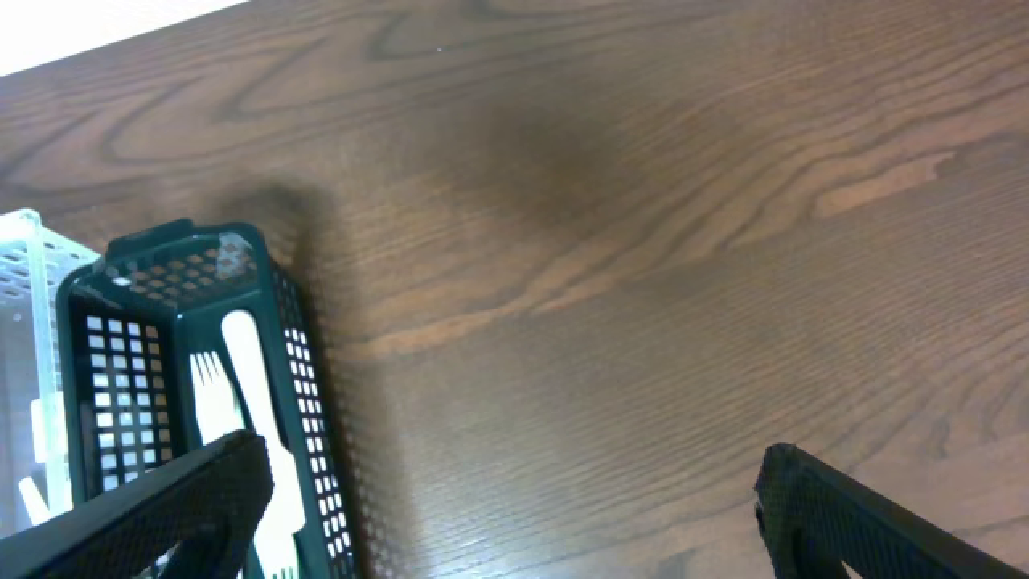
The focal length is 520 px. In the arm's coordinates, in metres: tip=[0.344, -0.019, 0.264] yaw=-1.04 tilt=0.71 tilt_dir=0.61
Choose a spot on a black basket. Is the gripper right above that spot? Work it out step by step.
Black basket: pixel (145, 303)
Spot straight below the gripper: (536, 446)
Error right in the picture: about -0.266 m
Error up in the picture: about 0.091 m
Picture right, in the arm's axes = (cos(yaw), sin(yaw)) = (cos(-1.04), sin(-1.04)) = (0.506, -0.862)
Picture up, in the arm's axes = (-sin(yaw), cos(yaw)) = (0.862, 0.506)
Move = error right * picture right + error up * picture up = -0.266 * (0.506, -0.862) + 0.091 * (0.862, 0.506) = (-0.056, 0.275) m
New position = tip + move = (0.344, -0.019) + (-0.056, 0.275) = (0.288, 0.256) m
Length of the move = sqrt((-0.056)^2 + 0.275^2) = 0.281 m
Lined up (within 0.02 m)? 0.281 >= 0.02, so no
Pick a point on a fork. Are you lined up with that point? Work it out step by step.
Fork: pixel (219, 415)
Spot straight below the gripper: (536, 446)
Error right in the picture: about -0.220 m
Error up in the picture: about 0.018 m
Picture right, in the arm's axes = (cos(yaw), sin(yaw)) = (cos(-1.04), sin(-1.04)) = (0.506, -0.862)
Picture up, in the arm's axes = (-sin(yaw), cos(yaw)) = (0.862, 0.506)
Move = error right * picture right + error up * picture up = -0.220 * (0.506, -0.862) + 0.018 * (0.862, 0.506) = (-0.096, 0.199) m
New position = tip + move = (0.344, -0.019) + (-0.096, 0.199) = (0.248, 0.180) m
Length of the move = sqrt((-0.096)^2 + 0.199^2) = 0.221 m
Lined up (within 0.02 m)? 0.221 >= 0.02, so no
